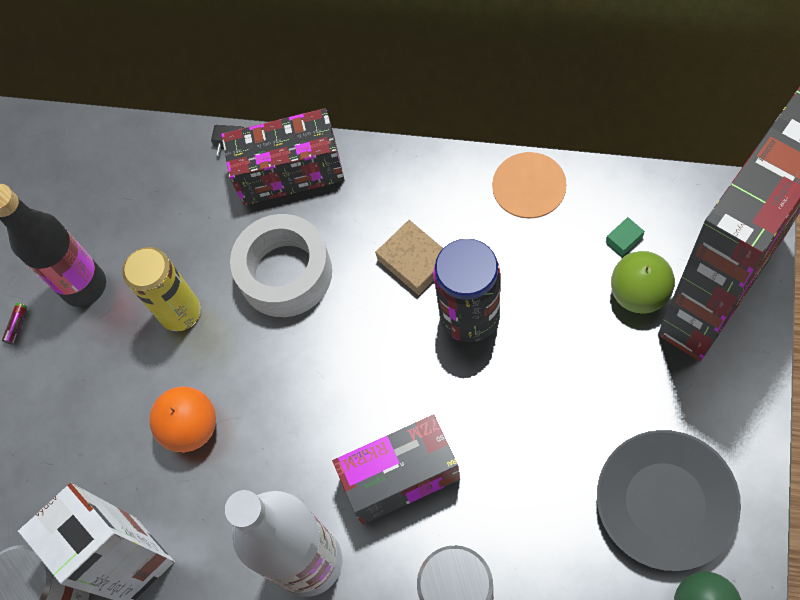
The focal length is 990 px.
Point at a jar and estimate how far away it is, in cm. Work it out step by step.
Pixel: (468, 289)
Opposite edges: (435, 290), (500, 290)
Span in pixels = 500 - 435 = 65 px
Actual span ~ 6.9 cm
Distance from the camera = focal length * actual span / span in pixels = 990 * 6.9 / 65 = 105.1 cm
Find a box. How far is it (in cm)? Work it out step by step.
Pixel: (282, 157)
Opposite edges: (228, 170), (335, 144)
Span in pixels = sqrt((335 - 228)**2 + (170 - 144)**2) = 110 px
Actual span ~ 13.3 cm
Distance from the camera = focal length * actual span / span in pixels = 990 * 13.3 / 110 = 119.7 cm
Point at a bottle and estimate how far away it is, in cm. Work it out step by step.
Pixel: (51, 251)
Opposite edges: (27, 264), (63, 227)
Span in pixels = sqrt((63 - 27)**2 + (264 - 227)**2) = 52 px
Actual span ~ 5.8 cm
Distance from the camera = focal length * actual span / span in pixels = 990 * 5.8 / 52 = 110.4 cm
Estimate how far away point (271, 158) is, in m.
1.204
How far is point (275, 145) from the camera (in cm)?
121.0
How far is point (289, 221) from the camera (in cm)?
119.8
